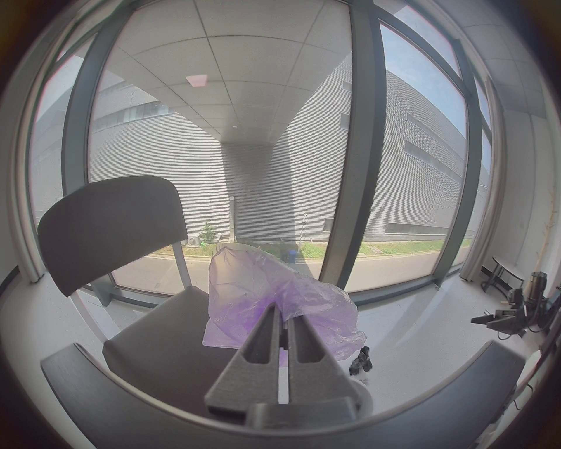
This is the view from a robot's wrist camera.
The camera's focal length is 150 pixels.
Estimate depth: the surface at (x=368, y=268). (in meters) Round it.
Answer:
~0.91m
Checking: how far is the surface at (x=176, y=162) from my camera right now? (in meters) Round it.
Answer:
~0.58m
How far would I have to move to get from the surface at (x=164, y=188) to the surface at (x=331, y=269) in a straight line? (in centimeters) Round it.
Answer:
~78cm
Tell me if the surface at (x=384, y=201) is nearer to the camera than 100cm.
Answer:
yep
